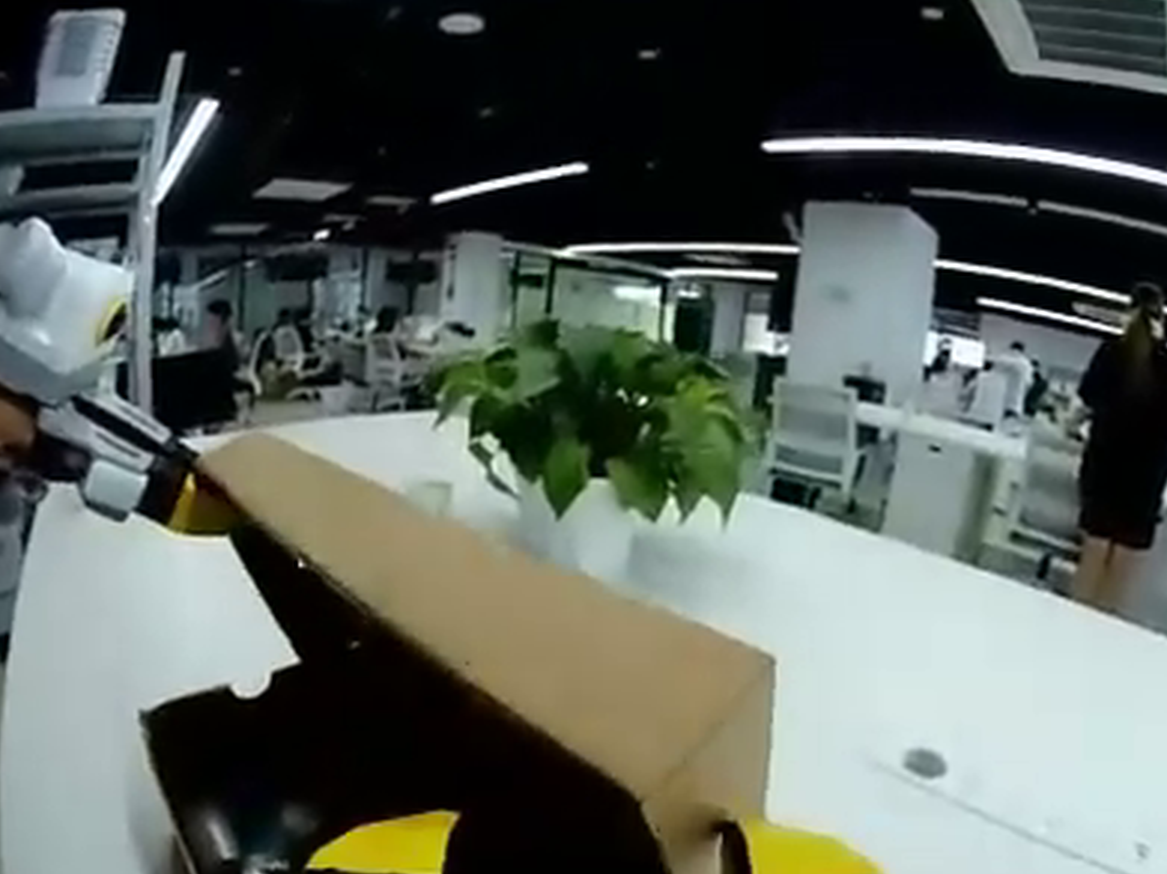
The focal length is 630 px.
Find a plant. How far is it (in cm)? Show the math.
Position in the image: (592, 416)
Edges: (590, 483), (600, 325)
Size in pixels = sqrt((600 - 590)^2 + (483 - 325)^2) = 158 px
Physical size: about 16.4 cm
Depth = focal length * physical size / size in pixels = 630 * 16.4 / 158 = 65.4 cm
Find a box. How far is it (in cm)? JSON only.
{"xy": [219, 788], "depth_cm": 29.8}
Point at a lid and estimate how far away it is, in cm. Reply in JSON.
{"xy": [502, 624], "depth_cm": 13.7}
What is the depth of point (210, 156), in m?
3.865
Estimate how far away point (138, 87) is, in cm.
213.3
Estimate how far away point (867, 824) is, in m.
0.370
